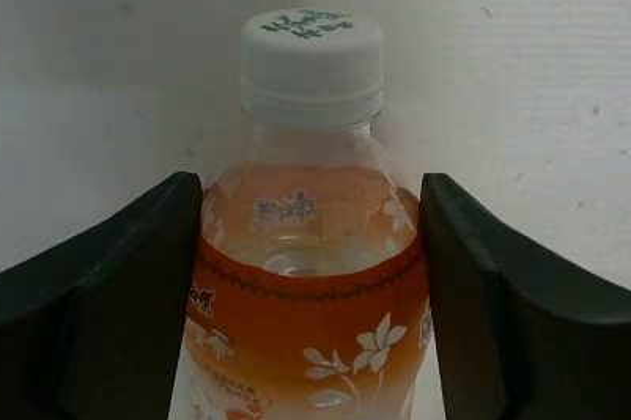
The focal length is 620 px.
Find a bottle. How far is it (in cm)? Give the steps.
Position in the image: (309, 310)
Edges: (199, 248), (422, 248)
Apparent size = 422 − 199 = 223 px
Actual size ≈ 4.7 cm
Depth = focal length × actual size ÷ apparent size = 620 × 4.7 ÷ 223 = 13.1 cm
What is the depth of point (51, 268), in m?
0.09
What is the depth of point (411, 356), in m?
0.14
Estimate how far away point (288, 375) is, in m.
0.12
